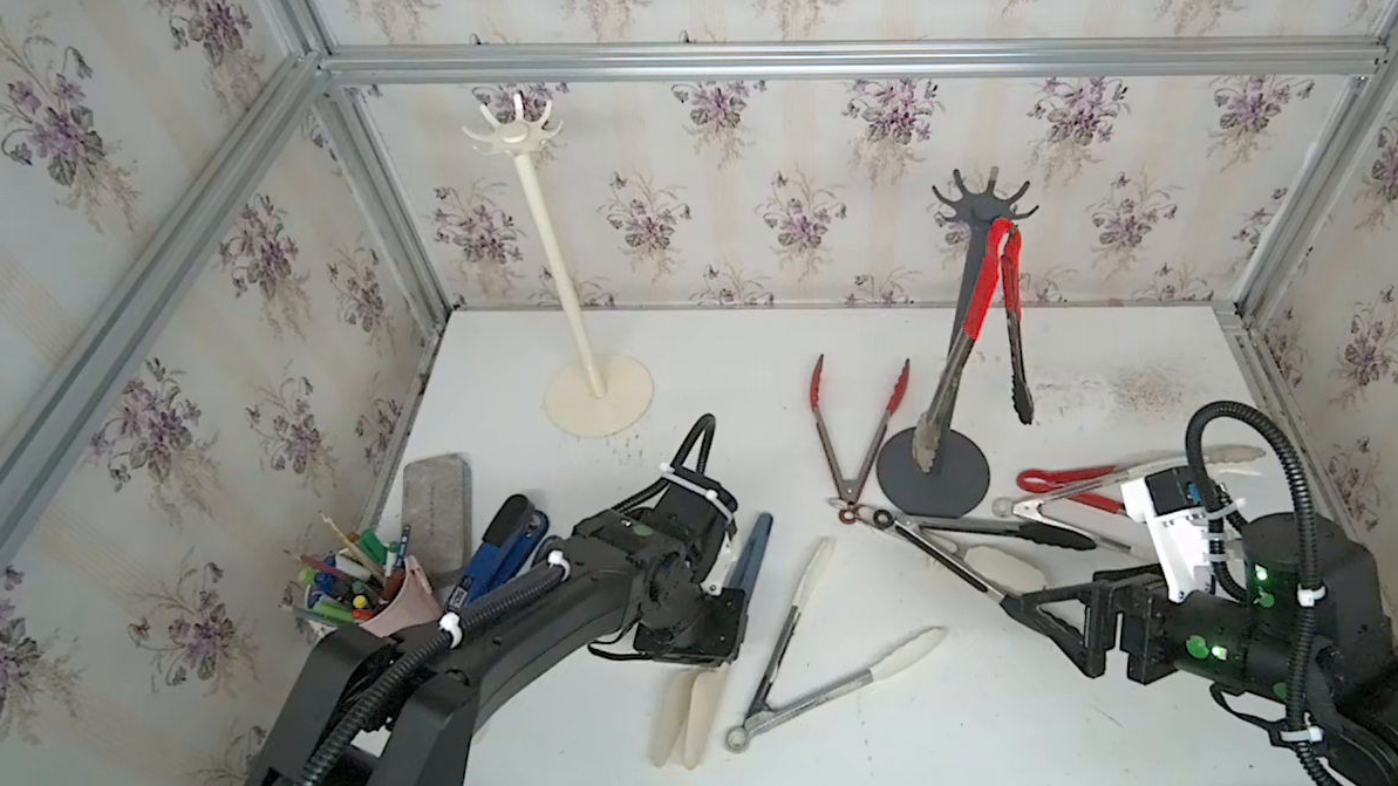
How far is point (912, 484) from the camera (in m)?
1.04
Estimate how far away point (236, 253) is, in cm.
85.5
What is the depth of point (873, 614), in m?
0.93
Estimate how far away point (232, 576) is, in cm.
82.9
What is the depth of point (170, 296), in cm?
71.1
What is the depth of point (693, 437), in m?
0.77
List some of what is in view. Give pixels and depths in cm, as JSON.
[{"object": "grey whiteboard eraser", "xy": [435, 492], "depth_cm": 99.6}, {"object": "cream tipped steel tongs", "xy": [761, 713], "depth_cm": 84.5}, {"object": "red tipped steel tongs", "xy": [847, 486], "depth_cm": 102.5}, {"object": "cream utensil rack stand", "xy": [591, 394], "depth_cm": 112.1}]
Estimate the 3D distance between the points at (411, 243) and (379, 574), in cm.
49.0
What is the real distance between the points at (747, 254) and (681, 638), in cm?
62.0
